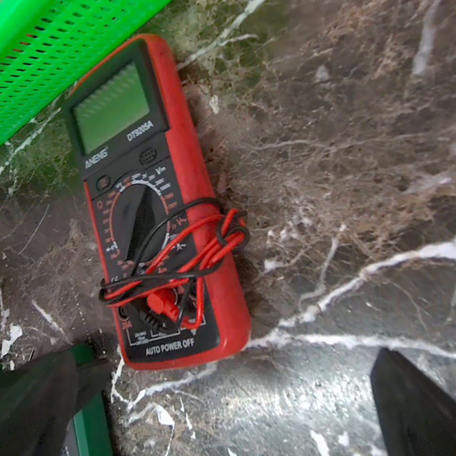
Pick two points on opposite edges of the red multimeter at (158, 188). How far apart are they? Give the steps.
True size: about 18.4 cm
Edge pixels: (130, 39), (193, 365)
Apparent size = sqrt((193 - 130)^2 + (365 - 39)^2) = 332 px
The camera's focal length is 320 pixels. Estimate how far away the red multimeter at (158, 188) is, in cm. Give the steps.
Depth = focal length * true size / apparent size = 320 * 18.4 / 332 = 17.7 cm
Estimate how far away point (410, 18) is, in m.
0.155
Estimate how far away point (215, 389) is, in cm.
20.8
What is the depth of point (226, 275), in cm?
17.2
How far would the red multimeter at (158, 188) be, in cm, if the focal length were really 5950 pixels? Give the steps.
Depth = focal length * true size / apparent size = 5950 * 18.4 / 332 = 329.8 cm
